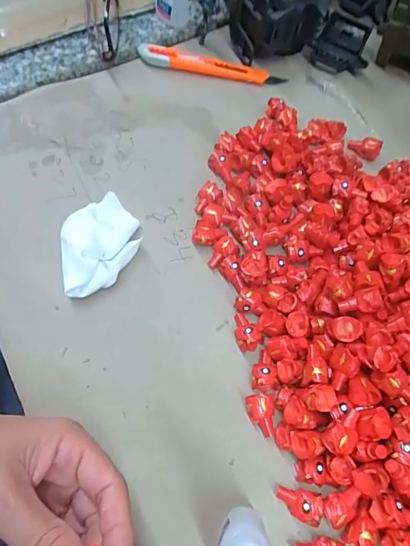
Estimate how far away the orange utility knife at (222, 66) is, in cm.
39.6
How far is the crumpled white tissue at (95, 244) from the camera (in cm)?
30.8
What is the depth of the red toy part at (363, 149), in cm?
35.6
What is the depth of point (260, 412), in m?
0.257
